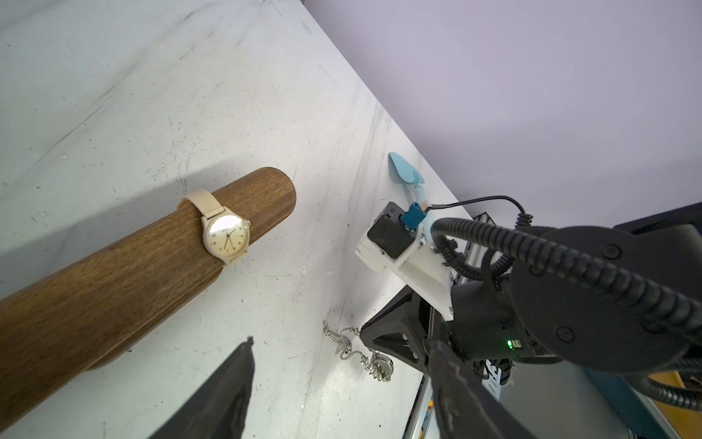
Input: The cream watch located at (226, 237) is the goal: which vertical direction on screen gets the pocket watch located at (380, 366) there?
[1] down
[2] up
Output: [2]
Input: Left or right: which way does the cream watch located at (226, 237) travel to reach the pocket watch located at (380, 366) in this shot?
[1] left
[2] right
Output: [2]
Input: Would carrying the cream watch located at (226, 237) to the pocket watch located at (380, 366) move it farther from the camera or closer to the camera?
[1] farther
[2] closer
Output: [1]
